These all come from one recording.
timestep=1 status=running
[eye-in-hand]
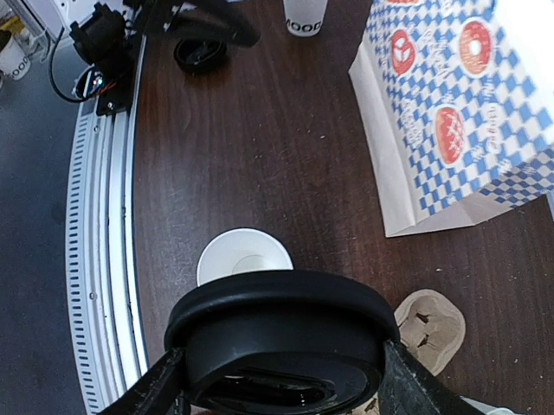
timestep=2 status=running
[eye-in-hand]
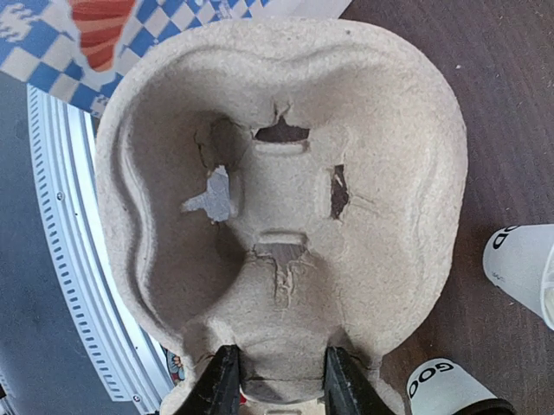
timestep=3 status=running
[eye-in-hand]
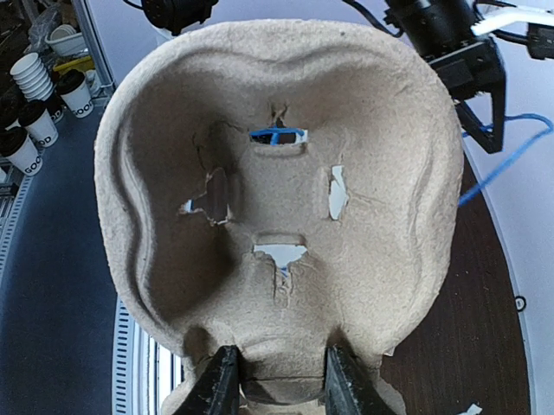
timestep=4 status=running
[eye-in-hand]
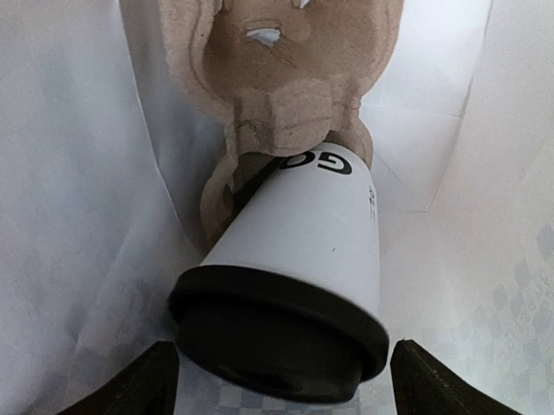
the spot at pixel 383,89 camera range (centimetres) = 19.8
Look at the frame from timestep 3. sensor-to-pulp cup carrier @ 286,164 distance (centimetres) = 10.8
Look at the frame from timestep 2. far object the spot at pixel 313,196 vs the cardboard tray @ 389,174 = spot at pixel 313,196
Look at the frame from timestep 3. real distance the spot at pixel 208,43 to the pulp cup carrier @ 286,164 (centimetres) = 5.5
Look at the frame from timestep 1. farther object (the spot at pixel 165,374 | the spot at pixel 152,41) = spot at pixel 152,41
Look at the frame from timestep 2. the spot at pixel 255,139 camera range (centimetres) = 10.6
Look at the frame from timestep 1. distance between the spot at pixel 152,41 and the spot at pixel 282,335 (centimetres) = 60.3
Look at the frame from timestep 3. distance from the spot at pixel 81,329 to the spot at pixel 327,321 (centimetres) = 53.4
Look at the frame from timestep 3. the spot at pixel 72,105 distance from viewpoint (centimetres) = 62.5
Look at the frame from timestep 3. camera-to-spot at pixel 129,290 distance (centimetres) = 7.8
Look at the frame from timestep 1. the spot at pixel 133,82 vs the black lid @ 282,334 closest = black lid @ 282,334
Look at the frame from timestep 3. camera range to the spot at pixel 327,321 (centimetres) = 9.4
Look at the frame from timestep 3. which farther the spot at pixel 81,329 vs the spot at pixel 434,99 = spot at pixel 81,329
